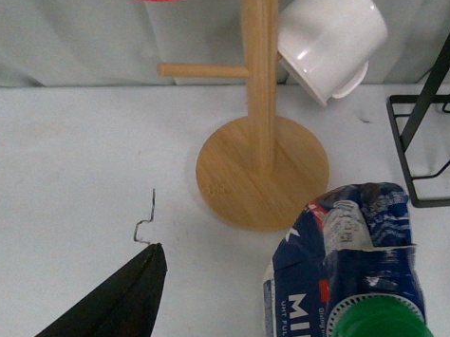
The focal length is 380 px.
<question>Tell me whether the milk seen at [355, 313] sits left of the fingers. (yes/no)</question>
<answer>No.</answer>
